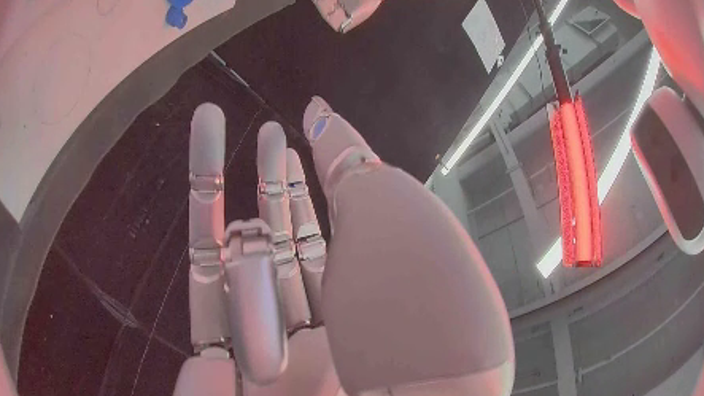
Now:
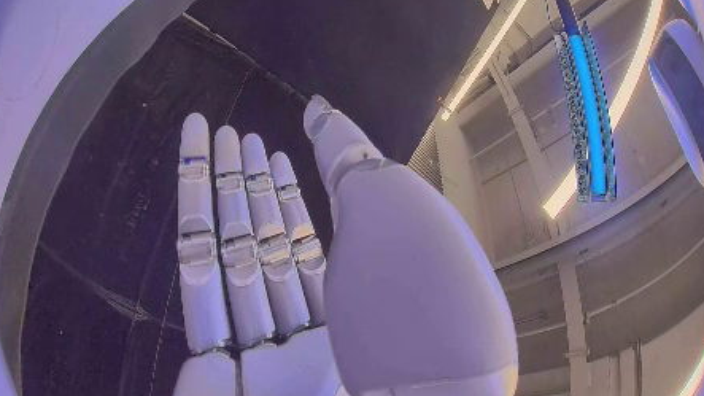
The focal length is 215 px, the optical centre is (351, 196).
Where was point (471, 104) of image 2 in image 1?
[471, 159]
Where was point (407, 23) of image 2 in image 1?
[410, 82]
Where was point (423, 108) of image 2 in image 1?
[423, 162]
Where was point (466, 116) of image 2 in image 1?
[465, 172]
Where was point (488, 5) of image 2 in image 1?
[489, 69]
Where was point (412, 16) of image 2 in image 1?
[415, 76]
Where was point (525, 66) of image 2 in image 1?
[525, 124]
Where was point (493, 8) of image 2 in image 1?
[494, 72]
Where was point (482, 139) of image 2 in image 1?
[480, 194]
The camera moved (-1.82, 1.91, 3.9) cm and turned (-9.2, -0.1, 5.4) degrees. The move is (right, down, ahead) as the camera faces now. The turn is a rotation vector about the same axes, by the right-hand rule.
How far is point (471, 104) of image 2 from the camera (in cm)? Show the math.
Same point in image 1: (471, 159)
Lens distortion: too large to triangulate
Estimated depth ~ 293.3 cm
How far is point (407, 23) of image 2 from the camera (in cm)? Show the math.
Same point in image 1: (410, 82)
Lens distortion: too large to triangulate
Estimated depth ~ 89.0 cm
